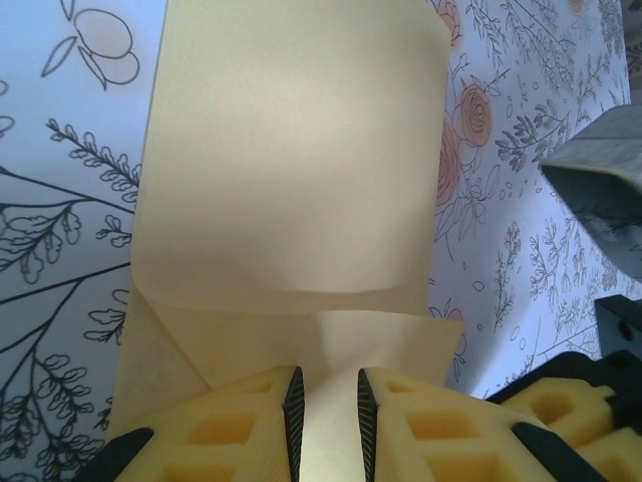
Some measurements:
(1) Depth ordering question: the spot at column 476, row 404 in front of the spot at column 288, row 35 relative to the camera?
[A] No
[B] Yes
Solution: [B] Yes
(2) how much further back is the spot at column 570, row 276 compared to the spot at column 55, row 32
[A] 84 millimetres
[B] 39 millimetres
[C] 391 millimetres
[D] 181 millimetres
Solution: [D] 181 millimetres
(3) please estimate depth for the spot at column 106, row 57
[A] 140 millimetres
[B] 37 millimetres
[C] 72 millimetres
Solution: [C] 72 millimetres
(4) distance camera the spot at column 595, row 283
[A] 284 millimetres
[B] 452 millimetres
Solution: [A] 284 millimetres
(5) How far from the spot at column 570, row 276 is the spot at column 288, row 35?
[A] 760 millimetres
[B] 235 millimetres
[C] 131 millimetres
[D] 423 millimetres
Solution: [B] 235 millimetres
(6) What is the true 3D distance from the spot at column 106, row 57 to the spot at column 476, row 404?
[A] 44 millimetres
[B] 93 millimetres
Solution: [B] 93 millimetres
(7) Give the depth of the spot at column 57, row 302 relative to the camera.
[A] 128 millimetres
[B] 67 millimetres
Solution: [B] 67 millimetres
